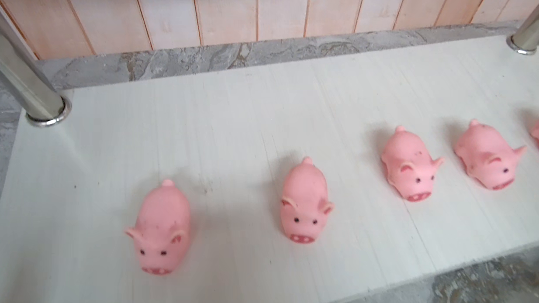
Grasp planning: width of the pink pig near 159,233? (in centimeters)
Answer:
about 3.3 cm
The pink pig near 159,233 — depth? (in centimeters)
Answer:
about 16.1 cm
